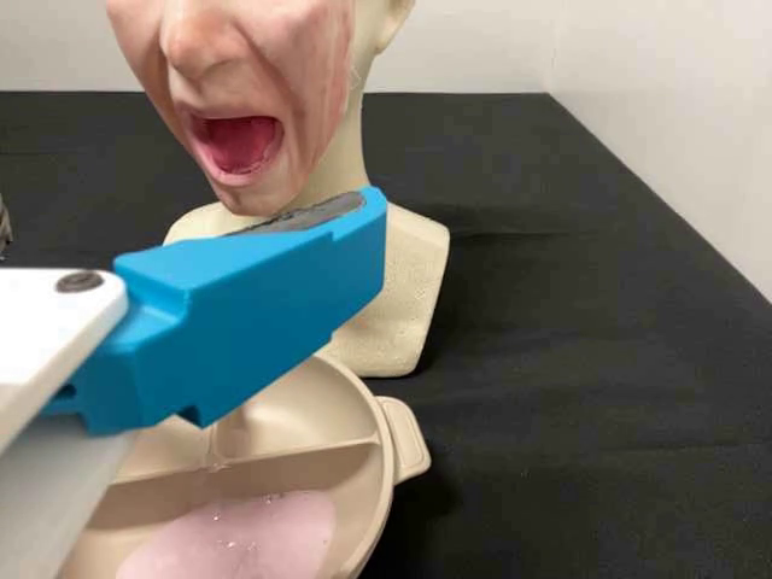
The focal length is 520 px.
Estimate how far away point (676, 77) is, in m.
0.546
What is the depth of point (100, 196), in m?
0.593
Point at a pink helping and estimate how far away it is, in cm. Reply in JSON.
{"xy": [269, 537], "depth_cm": 25.2}
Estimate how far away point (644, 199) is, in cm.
56.9
